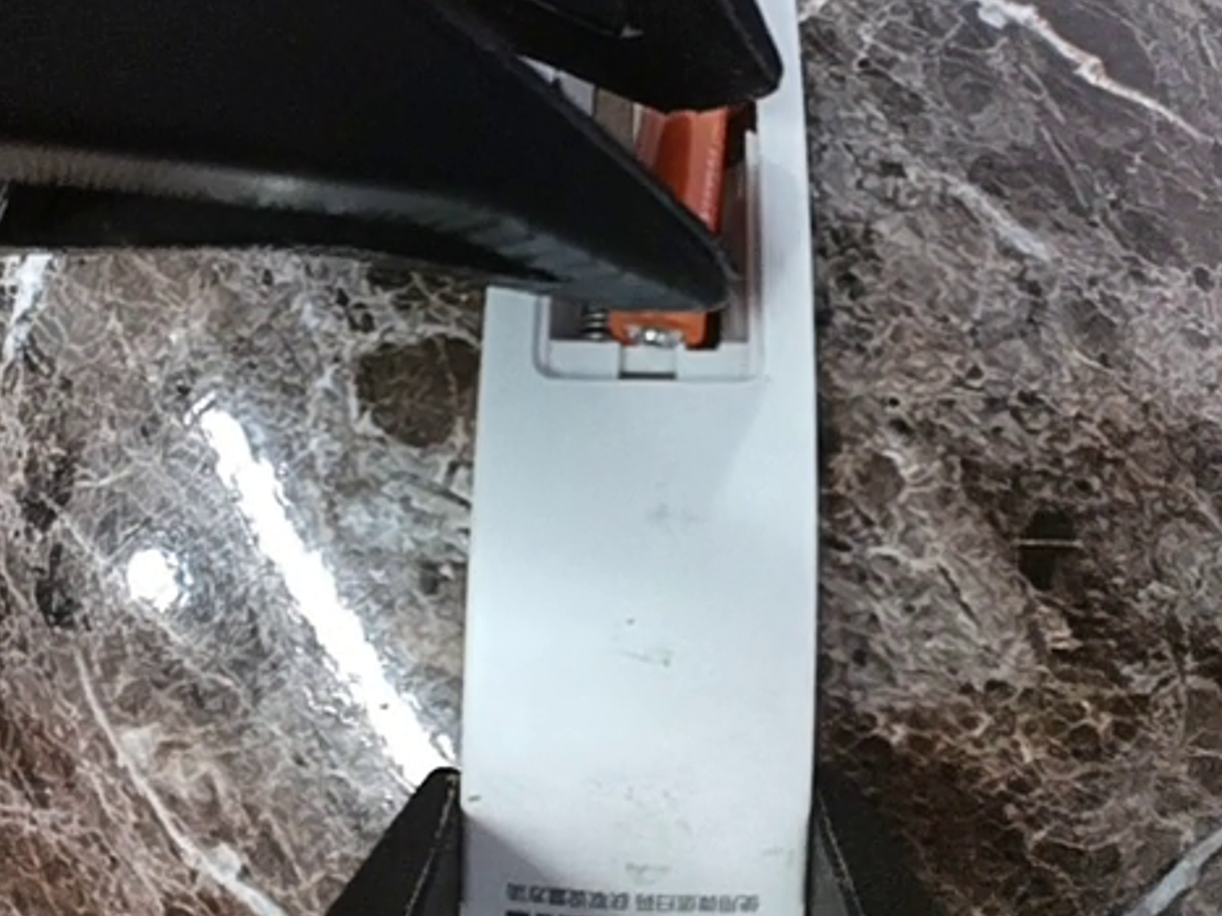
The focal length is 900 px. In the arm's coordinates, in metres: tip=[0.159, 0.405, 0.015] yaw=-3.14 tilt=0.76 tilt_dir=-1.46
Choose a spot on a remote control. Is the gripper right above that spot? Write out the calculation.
Remote control: at (642, 592)
Going straight down, the gripper lands at: (633, 811)
Offset right in the picture ≈ 0.002 m
Offset up in the picture ≈ 0.025 m
Picture right, in the arm's axes = (cos(yaw), sin(yaw)) = (cos(-3.14), sin(-3.14)) = (-1.000, -0.002)
Picture up, in the arm's axes = (-sin(yaw), cos(yaw)) = (0.002, -1.000)
Move = offset right × picture right + offset up × picture up = 0.002 × (-1.000, -0.002) + 0.025 × (0.002, -1.000) = (-0.002, -0.025) m
New position = tip + move = (0.159, 0.405) + (-0.002, -0.025) = (0.157, 0.380) m
Distance to move = √((-0.002)² + (-0.025)²) = 0.025 m
Lined up (within 0.02 m)? 0.025 ≥ 0.02, so no
